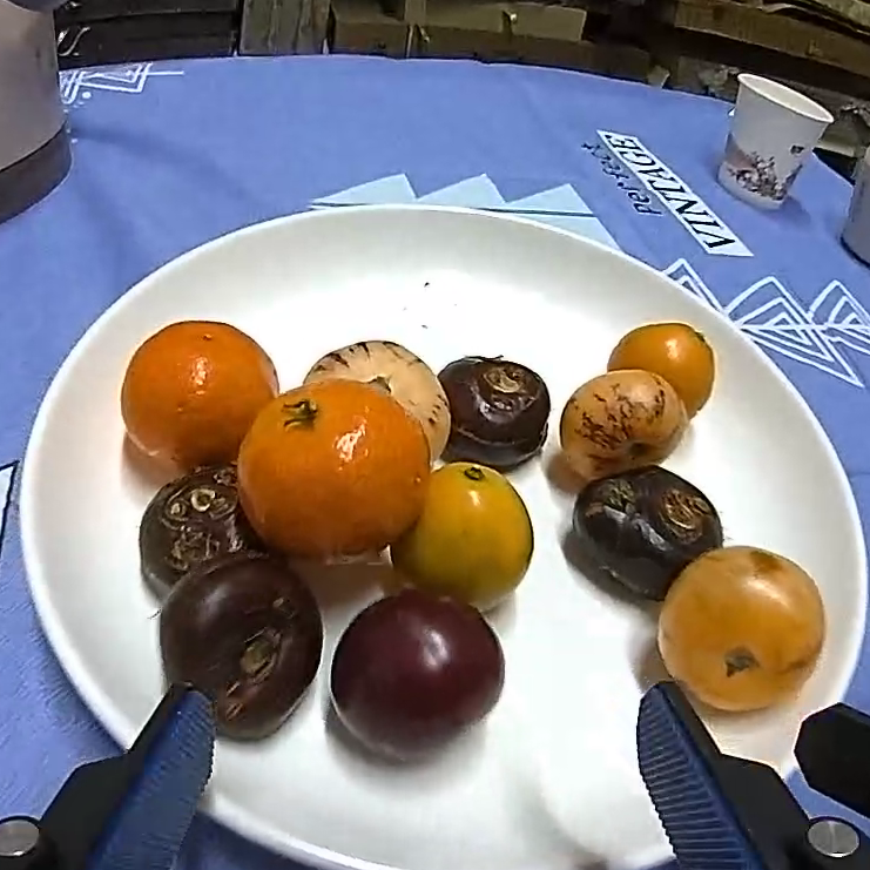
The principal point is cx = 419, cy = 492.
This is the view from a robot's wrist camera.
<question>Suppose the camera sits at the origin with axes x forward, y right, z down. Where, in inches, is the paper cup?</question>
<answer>(16.1, 9.3, -9.9)</answer>
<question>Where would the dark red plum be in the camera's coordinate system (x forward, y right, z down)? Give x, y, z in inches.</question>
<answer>(5.9, -0.1, 1.5)</answer>
